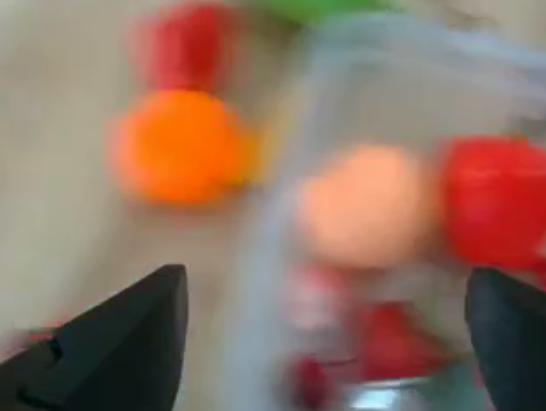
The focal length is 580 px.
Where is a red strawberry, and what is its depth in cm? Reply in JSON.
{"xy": [400, 354], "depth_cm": 23.9}
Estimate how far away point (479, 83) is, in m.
0.307
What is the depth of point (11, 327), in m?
0.251
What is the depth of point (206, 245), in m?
0.268
